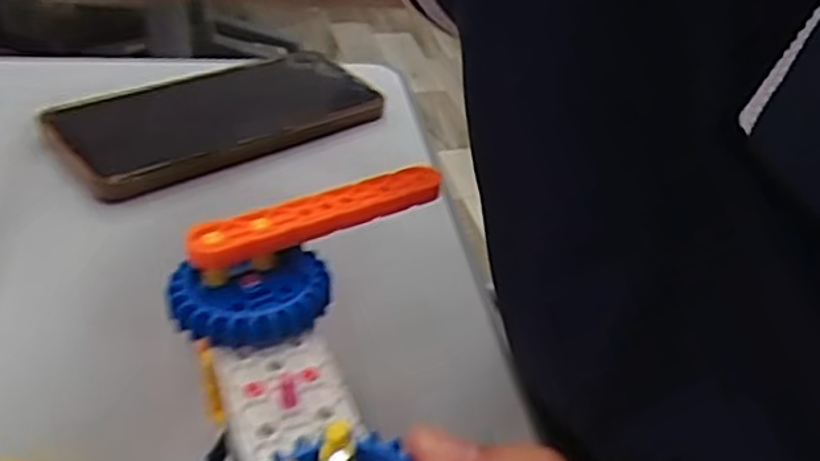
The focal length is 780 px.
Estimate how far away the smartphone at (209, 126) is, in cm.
40.9
